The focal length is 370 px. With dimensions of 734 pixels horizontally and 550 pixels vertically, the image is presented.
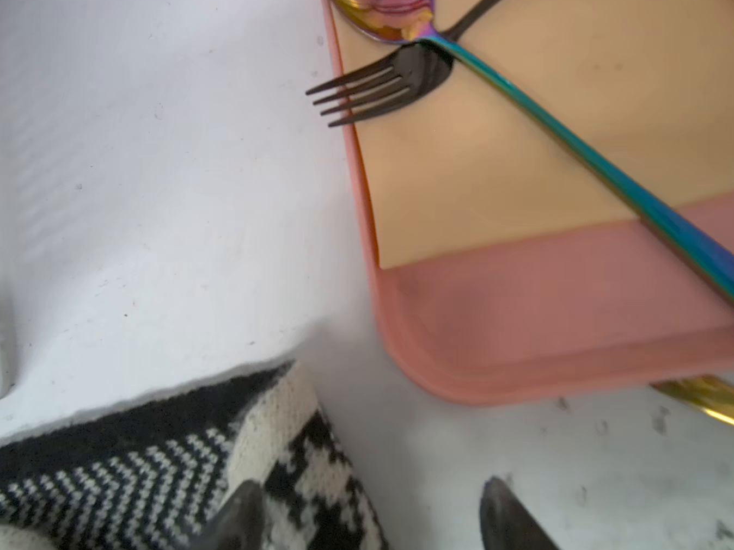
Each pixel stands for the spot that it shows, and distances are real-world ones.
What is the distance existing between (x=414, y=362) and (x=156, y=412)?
0.374 feet

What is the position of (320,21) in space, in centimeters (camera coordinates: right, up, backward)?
(-2.1, 10.9, -17.5)

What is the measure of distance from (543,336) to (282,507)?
102 millimetres

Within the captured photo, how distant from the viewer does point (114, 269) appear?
17.4 centimetres

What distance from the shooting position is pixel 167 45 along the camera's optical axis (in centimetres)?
19.1

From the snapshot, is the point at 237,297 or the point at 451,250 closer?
the point at 451,250

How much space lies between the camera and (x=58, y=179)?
190 millimetres

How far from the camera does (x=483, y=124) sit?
141mm

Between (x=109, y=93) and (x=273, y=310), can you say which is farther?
(x=109, y=93)

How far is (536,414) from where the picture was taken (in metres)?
0.127

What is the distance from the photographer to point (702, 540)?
111 mm

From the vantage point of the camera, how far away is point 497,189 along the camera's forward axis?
0.137m

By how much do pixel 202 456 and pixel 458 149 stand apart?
15.3cm

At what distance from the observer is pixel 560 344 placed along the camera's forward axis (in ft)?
0.418

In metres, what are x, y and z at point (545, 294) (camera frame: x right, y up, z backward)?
(0.063, -0.007, -0.131)

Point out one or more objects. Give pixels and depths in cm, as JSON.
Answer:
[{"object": "tray", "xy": [551, 316], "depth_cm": 12.9}]

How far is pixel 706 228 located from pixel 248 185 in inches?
6.86

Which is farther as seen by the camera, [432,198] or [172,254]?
[172,254]
